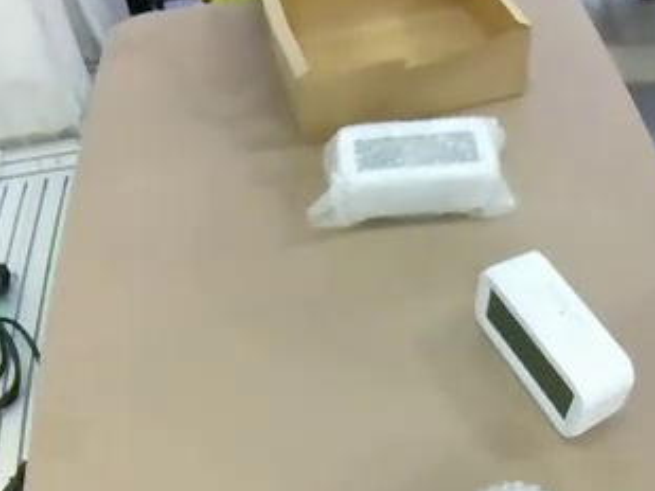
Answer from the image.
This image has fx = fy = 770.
[request] camera-to-surface at 64,123 minus camera-to-surface at 573,214 (centimeters)? Answer in JSON.
[reply] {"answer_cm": 146.0}
[request] Say the depth of the surface at 420,191. Give it in centimeters. Answer in JSON.
[reply] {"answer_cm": 66.7}
[request] Looking at this photo, what's the depth of the surface at 66,223 (centimeters)? Answer in JSON.
[reply] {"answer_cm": 74.3}
